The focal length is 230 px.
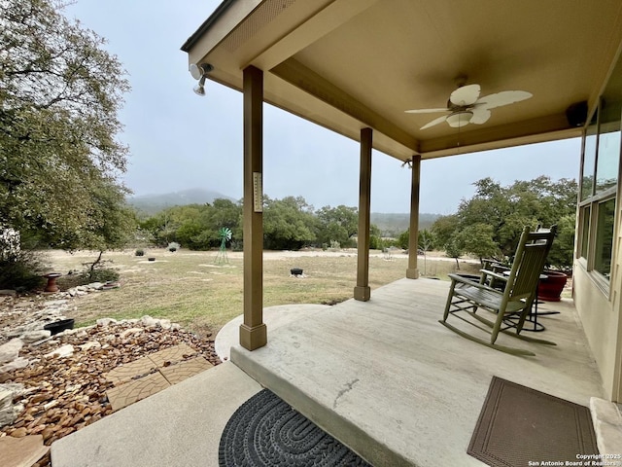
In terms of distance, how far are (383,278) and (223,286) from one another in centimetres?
386

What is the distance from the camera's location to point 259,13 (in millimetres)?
1446

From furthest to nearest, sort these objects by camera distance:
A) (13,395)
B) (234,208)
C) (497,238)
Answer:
(234,208) → (497,238) → (13,395)

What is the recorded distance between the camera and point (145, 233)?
7664 mm

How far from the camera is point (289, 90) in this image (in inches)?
92.7

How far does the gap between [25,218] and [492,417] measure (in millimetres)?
6533

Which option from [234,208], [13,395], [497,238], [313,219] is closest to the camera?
[13,395]

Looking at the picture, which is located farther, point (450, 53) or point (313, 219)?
point (313, 219)

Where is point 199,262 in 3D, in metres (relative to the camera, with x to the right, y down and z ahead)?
(-3.87, 1.00, 8.07)

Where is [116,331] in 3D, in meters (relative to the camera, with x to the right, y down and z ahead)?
(-2.70, 1.35, 3.22)

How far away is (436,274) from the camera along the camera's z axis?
5.96 m

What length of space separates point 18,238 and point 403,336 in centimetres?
687

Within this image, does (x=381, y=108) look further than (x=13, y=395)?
Yes

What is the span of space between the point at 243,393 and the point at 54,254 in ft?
22.3

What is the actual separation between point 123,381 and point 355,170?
4.04 m

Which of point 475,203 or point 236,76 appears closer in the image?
point 236,76

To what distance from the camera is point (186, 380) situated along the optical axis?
1834 millimetres

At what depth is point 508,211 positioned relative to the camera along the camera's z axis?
5395 millimetres

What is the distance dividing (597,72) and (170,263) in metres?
9.60

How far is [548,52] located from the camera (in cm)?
200

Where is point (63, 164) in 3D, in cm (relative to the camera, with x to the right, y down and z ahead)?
(-422, -117, 396)

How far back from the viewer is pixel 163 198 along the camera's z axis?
10484 mm

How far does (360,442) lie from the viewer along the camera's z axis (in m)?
1.26
